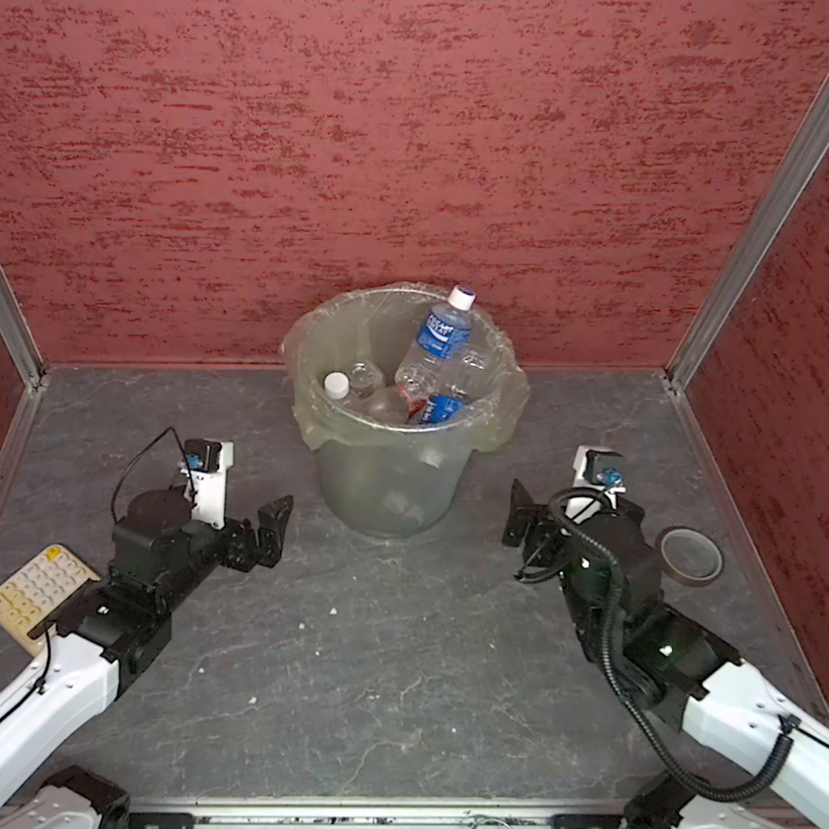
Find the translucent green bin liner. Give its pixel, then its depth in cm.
(396, 361), 97.2 cm
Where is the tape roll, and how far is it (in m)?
(689, 555), 1.003 m
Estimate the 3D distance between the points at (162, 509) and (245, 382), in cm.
62.0
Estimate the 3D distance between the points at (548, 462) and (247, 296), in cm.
57.1
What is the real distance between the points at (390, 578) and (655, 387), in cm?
62.7
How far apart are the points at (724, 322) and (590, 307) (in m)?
0.223
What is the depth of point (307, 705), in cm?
86.9
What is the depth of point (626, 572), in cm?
55.1
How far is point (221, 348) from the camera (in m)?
1.246
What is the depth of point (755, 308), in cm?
106.6
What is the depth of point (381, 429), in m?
0.783
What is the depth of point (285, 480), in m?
1.091
